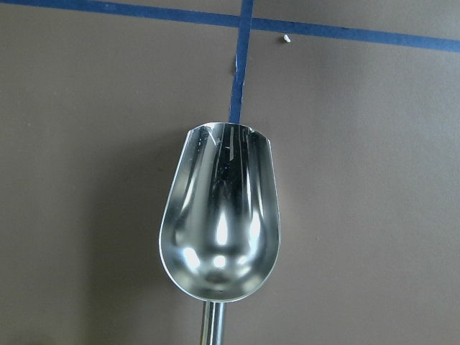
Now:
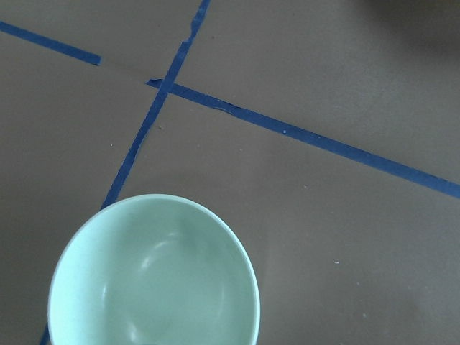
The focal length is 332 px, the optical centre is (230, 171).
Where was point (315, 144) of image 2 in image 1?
out of view
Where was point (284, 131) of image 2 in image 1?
out of view
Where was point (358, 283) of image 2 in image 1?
[17, 100]
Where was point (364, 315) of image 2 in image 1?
[28, 122]
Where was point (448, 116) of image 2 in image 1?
out of view
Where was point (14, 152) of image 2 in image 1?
out of view
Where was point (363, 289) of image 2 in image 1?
[22, 104]
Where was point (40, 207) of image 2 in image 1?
out of view
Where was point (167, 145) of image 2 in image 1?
out of view
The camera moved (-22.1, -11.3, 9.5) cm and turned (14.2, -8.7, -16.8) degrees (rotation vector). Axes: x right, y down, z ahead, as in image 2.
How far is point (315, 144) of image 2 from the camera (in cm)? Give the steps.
Match in image 1: out of view, so can't triangulate
Estimated depth ≈ 26.5 cm
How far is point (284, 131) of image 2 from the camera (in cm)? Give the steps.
Match in image 1: out of view, so can't triangulate
Estimated depth ≈ 27.1 cm
